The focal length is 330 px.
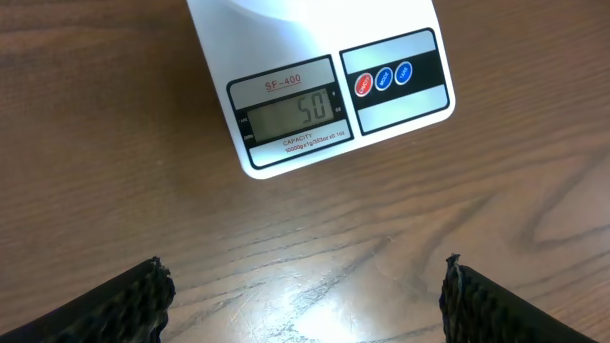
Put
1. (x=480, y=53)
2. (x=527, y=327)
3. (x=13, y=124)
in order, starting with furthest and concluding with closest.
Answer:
(x=480, y=53) > (x=13, y=124) > (x=527, y=327)

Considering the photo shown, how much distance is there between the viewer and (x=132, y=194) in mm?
202

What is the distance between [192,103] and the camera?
8.22 inches

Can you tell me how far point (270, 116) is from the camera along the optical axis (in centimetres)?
19.9

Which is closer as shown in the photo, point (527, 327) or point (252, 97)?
point (527, 327)

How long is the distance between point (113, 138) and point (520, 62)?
0.297 metres

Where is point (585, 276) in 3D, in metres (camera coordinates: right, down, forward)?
(0.223, 0.084, 0.253)

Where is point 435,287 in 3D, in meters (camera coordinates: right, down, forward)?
(0.094, 0.084, 0.233)

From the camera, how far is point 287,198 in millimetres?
217

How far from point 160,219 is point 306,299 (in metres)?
0.108

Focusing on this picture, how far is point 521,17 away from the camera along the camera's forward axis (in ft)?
0.813

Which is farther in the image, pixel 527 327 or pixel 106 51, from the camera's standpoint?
pixel 106 51

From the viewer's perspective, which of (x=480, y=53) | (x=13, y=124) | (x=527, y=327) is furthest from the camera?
(x=480, y=53)

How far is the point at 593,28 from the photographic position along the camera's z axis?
0.258 metres

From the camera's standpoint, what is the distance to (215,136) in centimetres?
21.1

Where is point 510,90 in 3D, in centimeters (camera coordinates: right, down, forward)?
(15.8, -6.2, 24.5)

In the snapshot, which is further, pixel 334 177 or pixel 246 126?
pixel 334 177

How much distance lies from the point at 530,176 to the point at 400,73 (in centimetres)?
13.6

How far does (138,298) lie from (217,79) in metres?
0.139

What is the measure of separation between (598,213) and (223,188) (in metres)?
0.294

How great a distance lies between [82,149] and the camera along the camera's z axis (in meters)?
0.198

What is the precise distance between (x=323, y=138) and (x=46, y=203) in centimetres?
17.2

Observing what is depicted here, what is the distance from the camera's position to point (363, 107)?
8.26 inches
